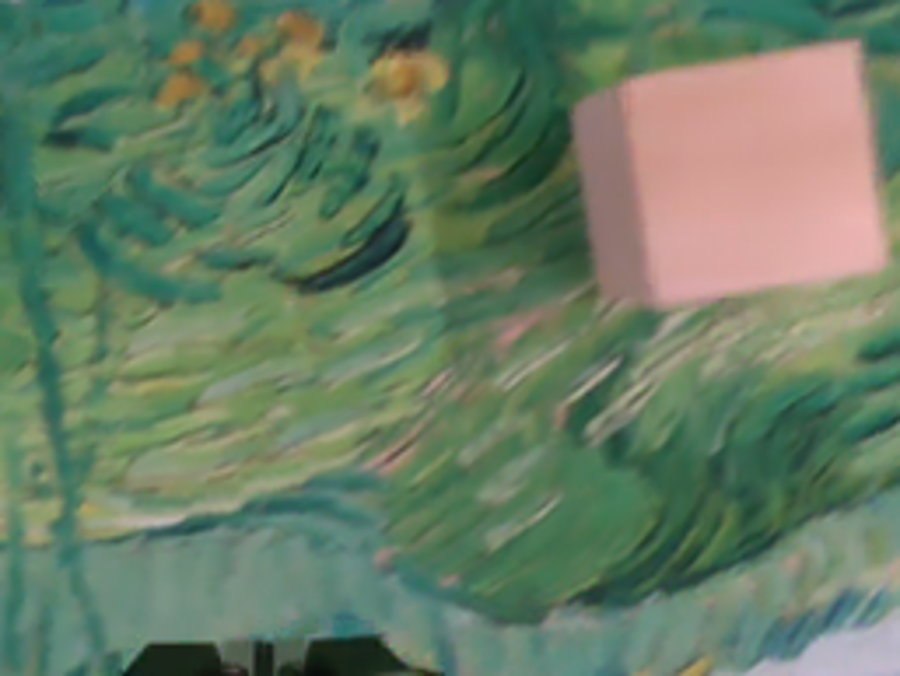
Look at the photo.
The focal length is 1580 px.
the small block at pixel (x=726, y=148) width, estimated (cm)	7.6
sensor-to-small block at pixel (x=726, y=148) distance (cm)	40.4
